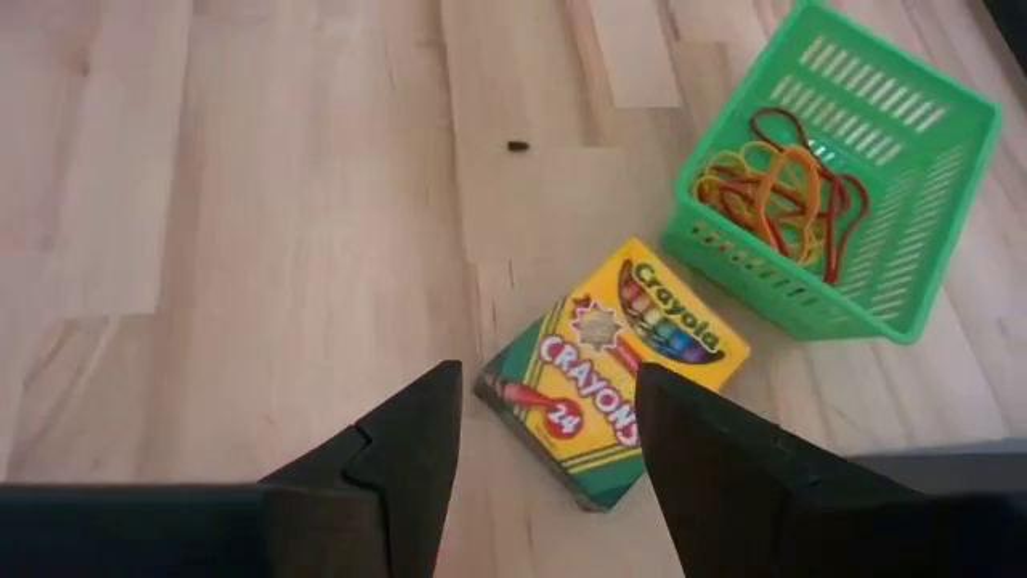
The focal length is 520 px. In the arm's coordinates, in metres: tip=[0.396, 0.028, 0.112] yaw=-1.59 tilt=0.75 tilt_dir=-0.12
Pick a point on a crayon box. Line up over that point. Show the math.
Crayon box: pixel (610, 373)
Spot straight below the gripper: (507, 444)
Error right in the picture ≈ 0.040 m
Error up in the picture ≈ 0.026 m
Picture right, in the arm's axes = (cos(yaw), sin(yaw)) = (cos(-1.59), sin(-1.59)) = (-0.019, -1.000)
Picture up, in the arm's axes = (-sin(yaw), cos(yaw)) = (1.000, -0.019)
Move = error right * picture right + error up * picture up = 0.040 * (-0.019, -1.000) + 0.026 * (1.000, -0.019) = (0.025, -0.040) m
New position = tip + move = (0.396, 0.028) + (0.025, -0.040) = (0.421, -0.012) m
Length of the move = sqrt(0.025^2 + (-0.040)^2) = 0.047 m
Lined up before the move (within 0.02 m)? 0.047 >= 0.02, so no
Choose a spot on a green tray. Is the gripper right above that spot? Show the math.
Green tray: pixel (830, 177)
Spot straight below the gripper: (507, 444)
Error right in the picture ≈ 0.179 m
Error up in the picture ≈ 0.144 m
Picture right, in the arm's axes = (cos(yaw), sin(yaw)) = (cos(-1.59), sin(-1.59)) = (-0.019, -1.000)
Picture up, in the arm's axes = (-sin(yaw), cos(yaw)) = (1.000, -0.019)
Move = error right * picture right + error up * picture up = 0.179 * (-0.019, -1.000) + 0.144 * (1.000, -0.019) = (0.141, -0.182) m
New position = tip + move = (0.396, 0.028) + (0.141, -0.182) = (0.537, -0.154) m
Length of the move = sqrt(0.141^2 + (-0.182)^2) = 0.230 m
Lined up (within 0.02 m)? 0.230 >= 0.02, so no
